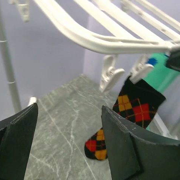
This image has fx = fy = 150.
the clip located at (111, 76) distance (gripper tips): 3 in
the sock located at (136, 108) left or right of hand: right
the upright pole located at (4, 52) left-right offset from the fingertips: 7 in left
the upright pole located at (4, 52) offset from the gripper tips along pointing direction: 9 in
fingers to the sock located at (136, 108) forward along the approach axis: 2 in
